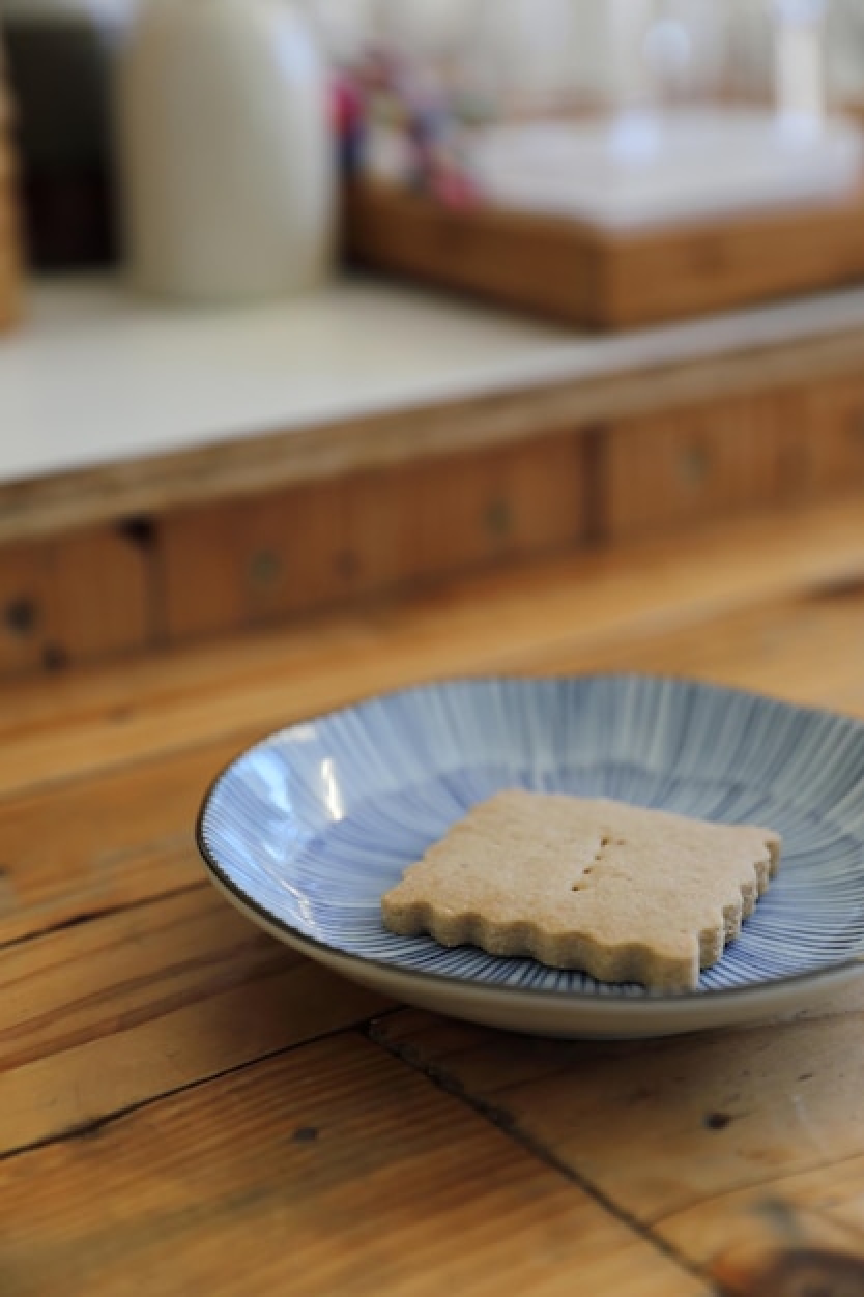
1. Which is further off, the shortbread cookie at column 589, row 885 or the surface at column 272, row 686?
The surface at column 272, row 686.
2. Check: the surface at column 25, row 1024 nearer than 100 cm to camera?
Yes.
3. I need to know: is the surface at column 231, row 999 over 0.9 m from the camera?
No.
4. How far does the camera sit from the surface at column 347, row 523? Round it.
~28 in.
